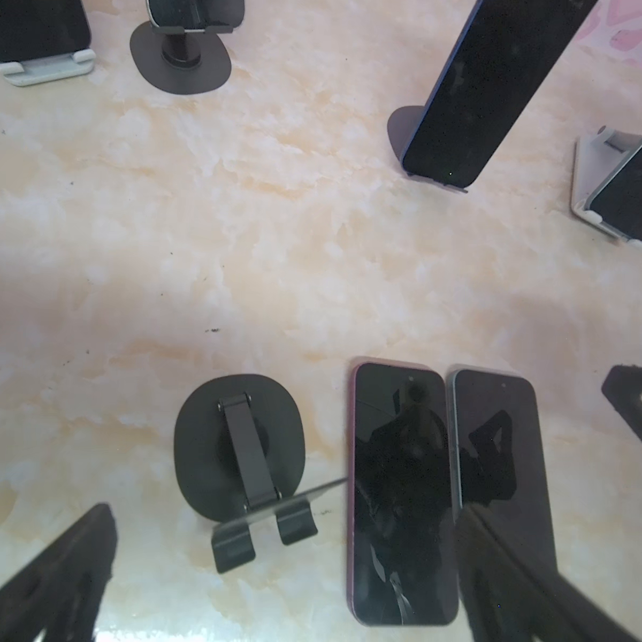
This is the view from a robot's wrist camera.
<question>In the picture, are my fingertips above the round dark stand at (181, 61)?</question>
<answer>Nope.</answer>
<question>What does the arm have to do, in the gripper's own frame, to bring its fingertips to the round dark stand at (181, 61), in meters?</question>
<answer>Measured from the fingertips in gripper coordinates, the round dark stand at (181, 61) lies 0.082 m to the left, 0.135 m up and 0.305 m forward.</answer>
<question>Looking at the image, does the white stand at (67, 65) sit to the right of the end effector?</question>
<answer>nope</answer>
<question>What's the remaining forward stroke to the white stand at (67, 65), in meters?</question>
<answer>The forward distance from the fingertips along the gripper's axis to the white stand at (67, 65) is 0.268 m.</answer>
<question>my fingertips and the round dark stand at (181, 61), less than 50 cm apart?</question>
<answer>yep</answer>
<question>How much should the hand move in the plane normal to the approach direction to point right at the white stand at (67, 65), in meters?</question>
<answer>The sideways and vertical offset from the gripper's axis to the white stand at (67, 65) is 0.161 m to the left and 0.128 m up.</answer>
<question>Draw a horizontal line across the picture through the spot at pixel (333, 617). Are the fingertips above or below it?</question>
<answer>In the picture, the fingertips are above the spot at pixel (333, 617).</answer>
